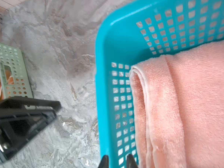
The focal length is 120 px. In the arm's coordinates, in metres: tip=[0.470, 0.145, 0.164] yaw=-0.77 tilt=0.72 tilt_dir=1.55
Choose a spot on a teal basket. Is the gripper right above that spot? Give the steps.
Teal basket: at (103, 78)
Spot straight below the gripper: (152, 129)
Gap right in the picture ≈ -0.039 m
Gap up in the picture ≈ 0.066 m
Picture right, in the arm's axes = (cos(yaw), sin(yaw)) = (cos(-0.77), sin(-0.77)) = (0.718, -0.696)
Picture up, in the arm's axes = (-sin(yaw), cos(yaw)) = (0.696, 0.718)
Move = gap right * picture right + gap up * picture up = -0.039 * (0.718, -0.696) + 0.066 * (0.696, 0.718) = (0.018, 0.075) m
New position = tip + move = (0.470, 0.145) + (0.018, 0.075) = (0.488, 0.220) m
Length of the move = sqrt(0.018^2 + 0.075^2) = 0.077 m
Lined up (within 0.02 m)? 0.077 >= 0.02, so no
